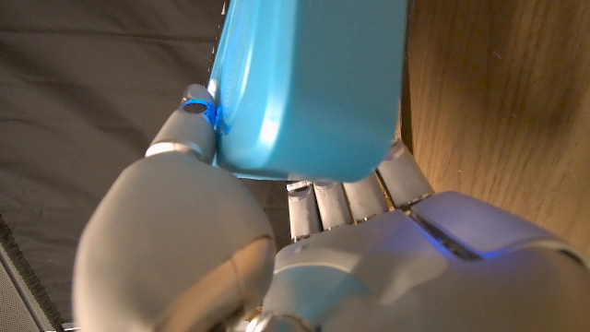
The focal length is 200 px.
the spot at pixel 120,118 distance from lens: 483 mm
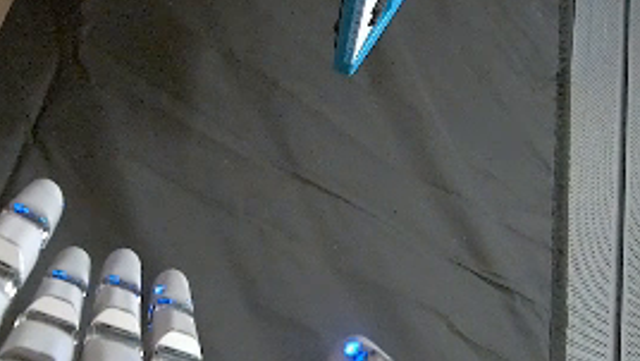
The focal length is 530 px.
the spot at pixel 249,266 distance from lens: 601 mm
